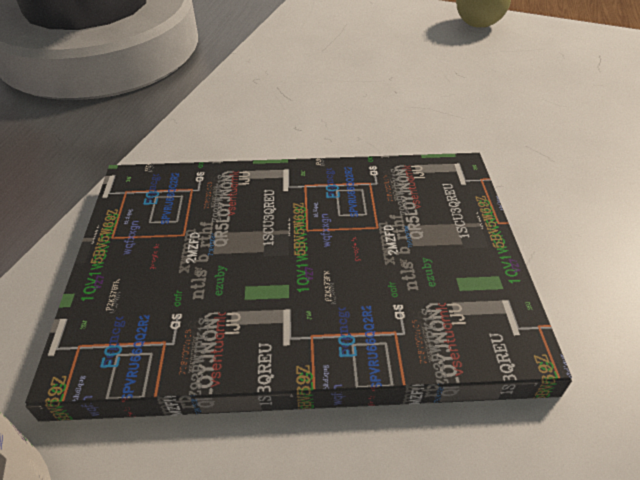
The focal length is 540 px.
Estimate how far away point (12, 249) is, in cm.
26.0
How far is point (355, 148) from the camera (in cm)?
31.0
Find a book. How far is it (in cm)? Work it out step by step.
Pixel: (296, 292)
Opposite edges: (63, 294), (528, 272)
Apparent span = sqrt((528 - 63)^2 + (294 - 272)^2) = 466 px
Real span ≈ 19.5 cm
Distance from the camera = focal length * real span / apparent span = 540 * 19.5 / 466 = 22.6 cm
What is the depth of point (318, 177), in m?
0.27
